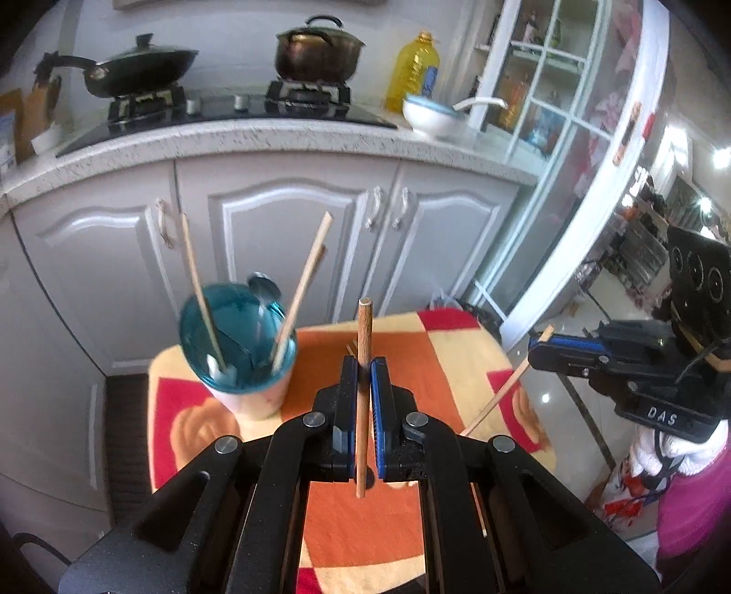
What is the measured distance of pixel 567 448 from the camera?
893 mm

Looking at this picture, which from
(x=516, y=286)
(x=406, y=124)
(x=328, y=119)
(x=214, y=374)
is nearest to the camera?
(x=214, y=374)

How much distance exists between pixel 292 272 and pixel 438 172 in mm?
416

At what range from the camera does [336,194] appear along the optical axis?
54.5 centimetres

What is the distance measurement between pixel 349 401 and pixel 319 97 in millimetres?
738

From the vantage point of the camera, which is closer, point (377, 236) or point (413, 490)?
point (413, 490)

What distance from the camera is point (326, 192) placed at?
21.03 inches

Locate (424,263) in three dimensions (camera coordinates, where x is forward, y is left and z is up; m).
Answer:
(0.815, -0.186, 0.103)

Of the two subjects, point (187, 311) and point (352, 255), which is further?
point (352, 255)

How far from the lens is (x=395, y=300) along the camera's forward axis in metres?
0.899

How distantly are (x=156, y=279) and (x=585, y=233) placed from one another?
1.065 m

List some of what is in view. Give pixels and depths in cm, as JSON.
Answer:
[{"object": "blue-lined cup", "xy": [238, 352], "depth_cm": 29.8}, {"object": "spoon", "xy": [264, 288], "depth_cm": 28.5}]

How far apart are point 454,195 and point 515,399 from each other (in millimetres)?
502

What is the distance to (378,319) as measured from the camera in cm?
48.3

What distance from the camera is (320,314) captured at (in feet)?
2.657

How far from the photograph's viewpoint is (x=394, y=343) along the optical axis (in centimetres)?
45.2

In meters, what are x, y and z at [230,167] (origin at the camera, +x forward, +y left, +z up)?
(0.414, 0.228, 0.229)

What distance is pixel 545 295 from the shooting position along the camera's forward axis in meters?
0.727
